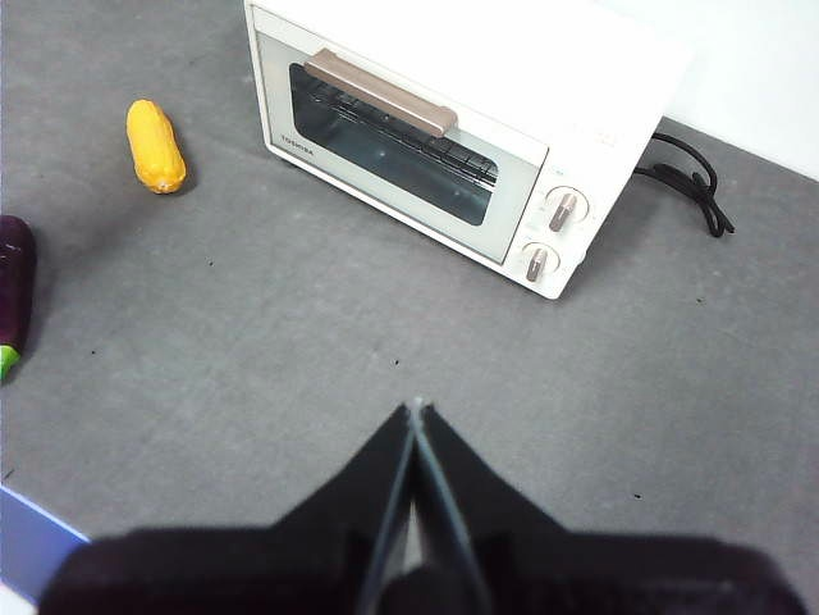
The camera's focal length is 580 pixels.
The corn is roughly 49mm across.
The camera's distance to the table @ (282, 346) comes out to 551mm.
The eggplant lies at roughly 517mm from the camera.
